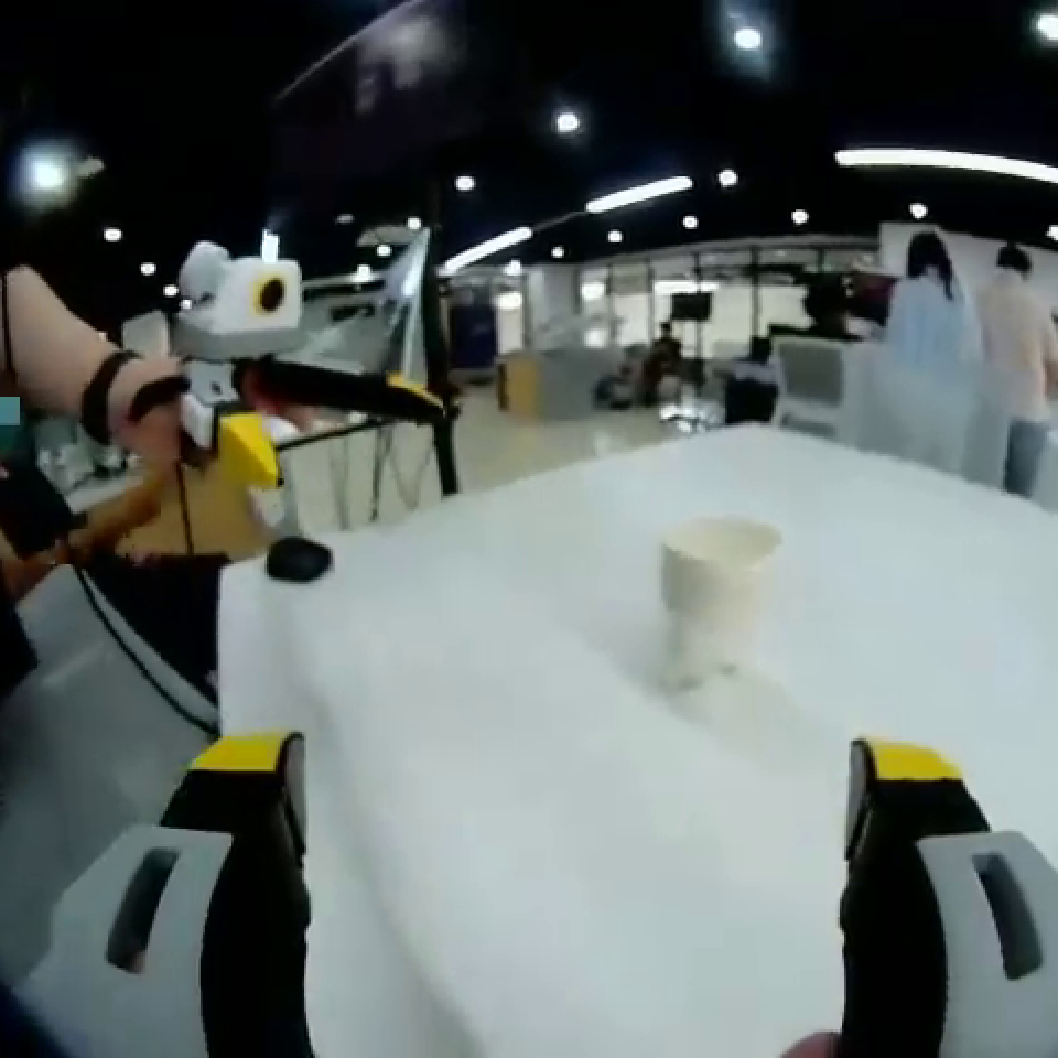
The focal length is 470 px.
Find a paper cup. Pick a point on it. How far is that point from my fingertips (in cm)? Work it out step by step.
Where the fingertips would meet: pixel (611, 727), depth ≈ 12.8 cm
Paper cup: pixel (728, 583), depth ≈ 24.1 cm
Ahead = object depth - fingertip depth = 24.1 - 12.8 = 11.3 cm
Right of the fingertips ≈ 7.2 cm
Down from the fingertips ≈ -3.1 cm
Total distance = √(ahead² + right² + down²) = √(11.3² + 7.2² + (-3.1)²) = 13.8 cm
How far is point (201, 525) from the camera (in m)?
1.442
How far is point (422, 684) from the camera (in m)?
0.314
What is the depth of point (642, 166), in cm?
344.1
